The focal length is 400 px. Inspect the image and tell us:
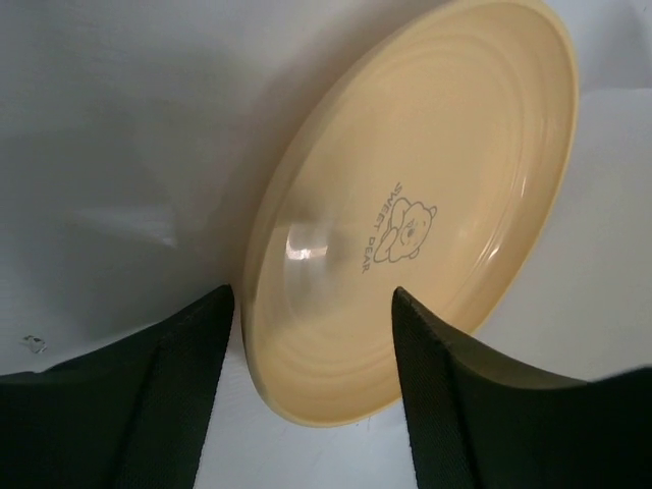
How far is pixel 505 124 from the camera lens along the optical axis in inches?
7.57

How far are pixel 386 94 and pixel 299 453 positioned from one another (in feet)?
0.681

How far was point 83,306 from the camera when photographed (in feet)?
0.376

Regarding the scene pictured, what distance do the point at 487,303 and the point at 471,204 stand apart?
0.075 metres

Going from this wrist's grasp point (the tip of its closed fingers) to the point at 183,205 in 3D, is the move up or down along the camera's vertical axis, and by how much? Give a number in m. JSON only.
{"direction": "up", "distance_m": 0.029}

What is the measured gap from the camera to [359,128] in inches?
5.41

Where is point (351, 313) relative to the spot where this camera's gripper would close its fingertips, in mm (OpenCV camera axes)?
(18, 14, 41)

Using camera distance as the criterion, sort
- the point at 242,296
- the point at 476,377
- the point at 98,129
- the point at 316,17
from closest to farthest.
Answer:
the point at 476,377 → the point at 98,129 → the point at 316,17 → the point at 242,296

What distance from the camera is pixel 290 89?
0.122m

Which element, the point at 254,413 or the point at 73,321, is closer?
the point at 73,321

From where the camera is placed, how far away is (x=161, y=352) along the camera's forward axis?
0.287ft

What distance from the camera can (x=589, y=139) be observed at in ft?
0.923

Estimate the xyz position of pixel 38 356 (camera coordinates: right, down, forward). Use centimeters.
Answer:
(-8.2, 3.1, 11.3)

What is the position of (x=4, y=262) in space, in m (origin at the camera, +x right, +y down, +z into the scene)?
(-0.079, 0.003, 0.097)

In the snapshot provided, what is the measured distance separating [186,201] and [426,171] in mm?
102

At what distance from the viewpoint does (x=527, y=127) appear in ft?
0.671

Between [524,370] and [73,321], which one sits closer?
[524,370]

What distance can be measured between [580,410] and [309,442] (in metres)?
0.225

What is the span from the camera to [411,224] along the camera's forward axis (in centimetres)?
18.5

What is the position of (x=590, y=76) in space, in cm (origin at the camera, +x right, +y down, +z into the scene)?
(16.1, -10.4, 24.1)

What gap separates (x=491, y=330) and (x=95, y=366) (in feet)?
1.105

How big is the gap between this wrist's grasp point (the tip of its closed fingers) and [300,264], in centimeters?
1.2

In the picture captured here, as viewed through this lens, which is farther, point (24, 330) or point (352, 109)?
point (352, 109)

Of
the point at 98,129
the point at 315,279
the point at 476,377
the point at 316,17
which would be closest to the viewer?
the point at 476,377

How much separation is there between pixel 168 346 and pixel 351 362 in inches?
5.18

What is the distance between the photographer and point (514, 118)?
0.194 metres

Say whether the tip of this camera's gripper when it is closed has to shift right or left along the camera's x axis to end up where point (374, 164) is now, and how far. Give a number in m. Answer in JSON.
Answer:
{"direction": "right", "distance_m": 0.024}
